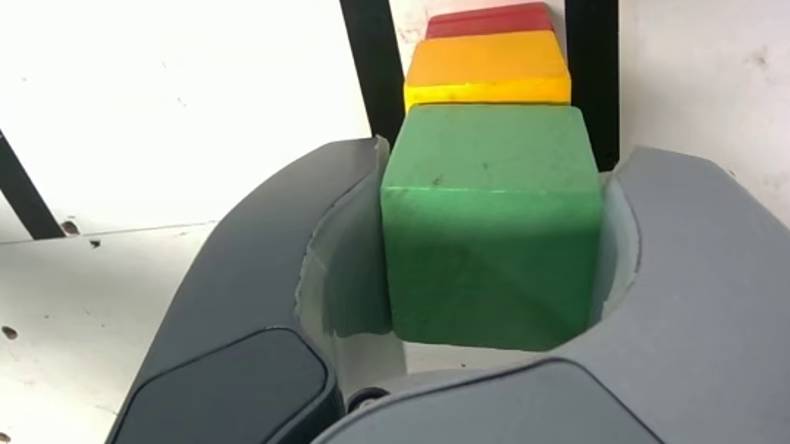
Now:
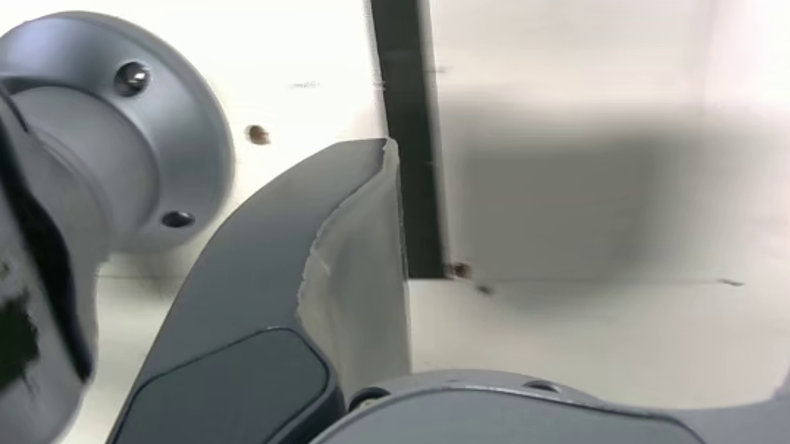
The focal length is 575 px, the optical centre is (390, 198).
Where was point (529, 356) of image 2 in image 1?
[162, 299]
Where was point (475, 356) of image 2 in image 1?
[122, 303]
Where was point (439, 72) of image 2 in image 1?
out of view
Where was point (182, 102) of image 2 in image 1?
out of view
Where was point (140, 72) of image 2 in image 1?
out of view
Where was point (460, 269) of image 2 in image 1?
[68, 226]
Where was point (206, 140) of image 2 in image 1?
out of view
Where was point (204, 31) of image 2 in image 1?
out of view
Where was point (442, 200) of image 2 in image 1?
[23, 167]
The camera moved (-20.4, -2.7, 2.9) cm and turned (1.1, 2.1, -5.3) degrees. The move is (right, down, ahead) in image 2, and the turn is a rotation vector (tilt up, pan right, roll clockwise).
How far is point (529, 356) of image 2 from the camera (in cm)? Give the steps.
In image 1: (162, 299)
Lens distortion: small
Corrected for the turn = (162, 299) rotated by (-1.1, -2.1, 5.3) degrees = (127, 289)
Shift in x = 127 - 529 = -402 px
Pixels from centre = 127 - 390 = -263 px
Depth = (focal length * move right - pixels from centre * move ahead) / shift = (575 * (-20.4) - (-263) * 2.9) / (-402) = (-11730 - (-762.7)) / (-402) = -10967.3 / (-402) = 27.3 cm
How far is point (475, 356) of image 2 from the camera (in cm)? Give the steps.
In image 1: (122, 303)
Lens distortion: small
Corrected for the turn = (122, 303) rotated by (-1.1, -2.1, 5.3) degrees = (86, 290)
Shift in x = 86 - 475 = -389 px
Pixels from centre = 86 - 390 = -304 px
Depth = (focal length * move right - pixels from centre * move ahead) / shift = (575 * (-20.4) - (-304) * 2.9) / (-389) = (-11730 - (-881.6)) / (-389) = -10848.4 / (-389) = 27.9 cm
